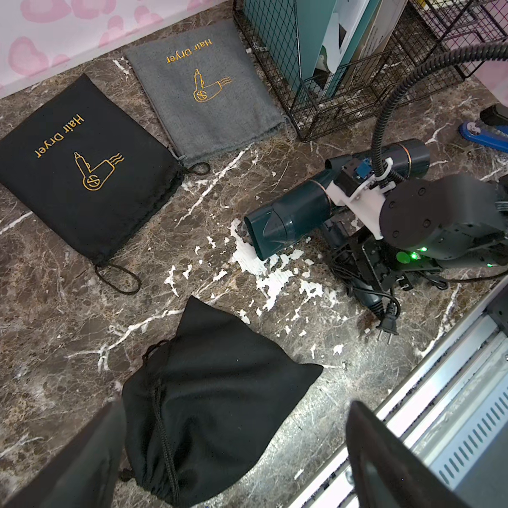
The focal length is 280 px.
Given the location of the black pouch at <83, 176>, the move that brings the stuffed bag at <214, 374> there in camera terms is 207 mm to the left, 236 mm up and 114 mm forward.
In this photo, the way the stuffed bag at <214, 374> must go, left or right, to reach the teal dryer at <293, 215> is right.
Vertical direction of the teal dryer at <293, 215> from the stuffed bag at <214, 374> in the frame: up
